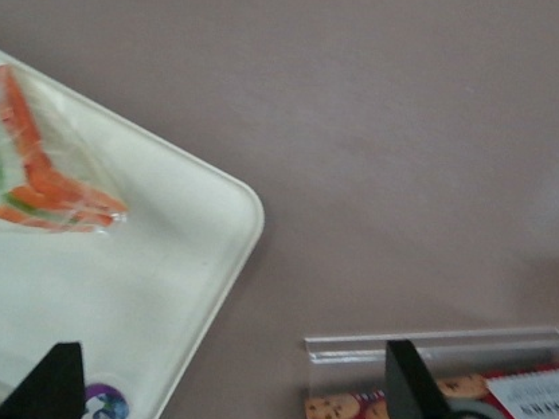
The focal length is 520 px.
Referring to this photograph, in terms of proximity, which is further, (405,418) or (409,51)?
(409,51)

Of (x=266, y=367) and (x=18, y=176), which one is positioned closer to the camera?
(x=18, y=176)

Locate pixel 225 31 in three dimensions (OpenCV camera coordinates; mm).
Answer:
(-45, -148, 419)

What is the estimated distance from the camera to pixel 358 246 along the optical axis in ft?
1.495

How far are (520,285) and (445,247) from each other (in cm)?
7.9

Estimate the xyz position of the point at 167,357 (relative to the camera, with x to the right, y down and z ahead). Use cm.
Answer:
(-9.6, 12.7, 45.4)

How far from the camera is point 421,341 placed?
471 mm

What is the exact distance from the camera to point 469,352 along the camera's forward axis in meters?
0.476

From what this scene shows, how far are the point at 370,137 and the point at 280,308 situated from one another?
0.167 meters

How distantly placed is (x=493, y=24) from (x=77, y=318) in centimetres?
43.7

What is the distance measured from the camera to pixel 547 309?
0.478 m

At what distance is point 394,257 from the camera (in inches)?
18.10

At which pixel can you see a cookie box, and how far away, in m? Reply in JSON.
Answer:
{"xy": [508, 404], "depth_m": 0.401}

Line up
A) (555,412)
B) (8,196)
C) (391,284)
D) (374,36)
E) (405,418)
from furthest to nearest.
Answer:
(391,284) → (374,36) → (555,412) → (8,196) → (405,418)

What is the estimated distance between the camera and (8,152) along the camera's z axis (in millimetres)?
340

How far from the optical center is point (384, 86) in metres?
0.437

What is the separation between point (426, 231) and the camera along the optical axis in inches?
18.06

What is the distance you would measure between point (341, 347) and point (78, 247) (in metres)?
0.242
